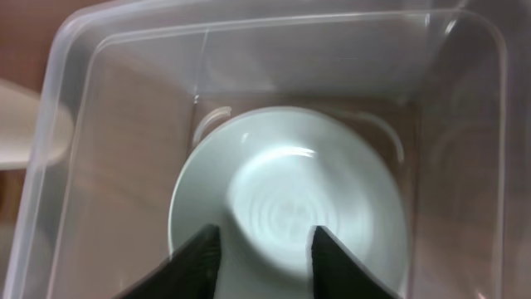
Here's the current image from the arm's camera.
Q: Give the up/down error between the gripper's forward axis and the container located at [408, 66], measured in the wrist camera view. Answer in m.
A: 0.049 m up.
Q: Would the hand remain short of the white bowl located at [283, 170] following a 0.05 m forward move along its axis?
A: Yes.
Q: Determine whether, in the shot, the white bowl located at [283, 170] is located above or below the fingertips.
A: Above.
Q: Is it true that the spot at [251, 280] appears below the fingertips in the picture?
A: Yes.
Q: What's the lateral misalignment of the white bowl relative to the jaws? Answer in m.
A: 0.013 m to the right.
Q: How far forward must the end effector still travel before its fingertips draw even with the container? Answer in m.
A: 0.092 m.
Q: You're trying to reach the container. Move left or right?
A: Right.
